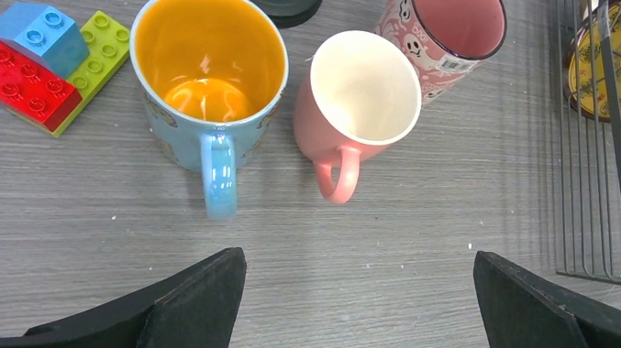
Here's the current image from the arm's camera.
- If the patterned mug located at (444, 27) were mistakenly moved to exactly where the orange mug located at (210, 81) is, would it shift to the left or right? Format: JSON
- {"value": "left"}
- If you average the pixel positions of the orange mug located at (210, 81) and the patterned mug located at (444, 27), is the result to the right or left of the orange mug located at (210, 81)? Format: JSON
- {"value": "right"}
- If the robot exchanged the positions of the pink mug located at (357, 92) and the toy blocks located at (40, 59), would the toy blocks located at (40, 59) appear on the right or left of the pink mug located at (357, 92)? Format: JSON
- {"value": "right"}
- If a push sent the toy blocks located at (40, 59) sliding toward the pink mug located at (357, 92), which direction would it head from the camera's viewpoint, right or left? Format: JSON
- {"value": "right"}
